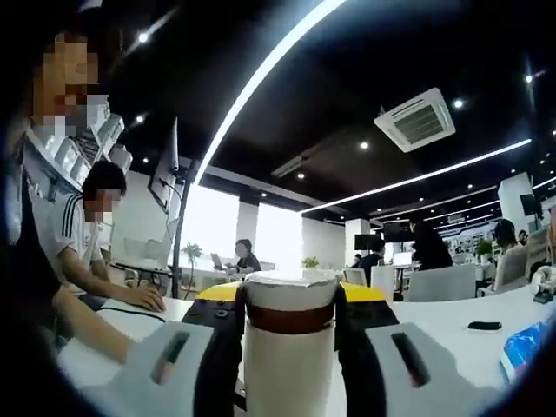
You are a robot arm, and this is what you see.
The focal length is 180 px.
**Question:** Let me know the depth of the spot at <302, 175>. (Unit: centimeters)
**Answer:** 407.8 centimeters.

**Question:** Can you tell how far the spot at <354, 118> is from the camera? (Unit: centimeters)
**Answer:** 236.7 centimeters.

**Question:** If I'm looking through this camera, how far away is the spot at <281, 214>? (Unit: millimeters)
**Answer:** 5533 millimeters.

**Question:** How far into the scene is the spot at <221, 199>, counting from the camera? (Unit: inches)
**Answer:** 176.6 inches.

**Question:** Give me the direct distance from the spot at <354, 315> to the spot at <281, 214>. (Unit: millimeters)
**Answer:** 5475 millimeters.

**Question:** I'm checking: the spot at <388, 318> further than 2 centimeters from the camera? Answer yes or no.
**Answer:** Yes.

